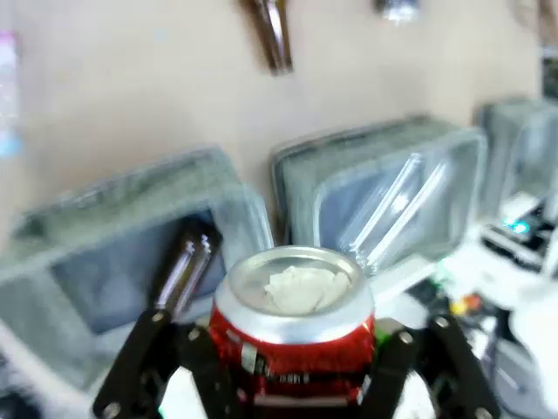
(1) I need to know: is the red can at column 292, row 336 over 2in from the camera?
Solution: yes
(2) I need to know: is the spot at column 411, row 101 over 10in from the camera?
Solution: yes
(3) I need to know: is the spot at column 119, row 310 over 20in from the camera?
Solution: no
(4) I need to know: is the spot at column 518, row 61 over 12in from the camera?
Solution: yes
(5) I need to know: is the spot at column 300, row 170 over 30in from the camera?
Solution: no
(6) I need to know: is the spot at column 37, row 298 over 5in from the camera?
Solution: yes
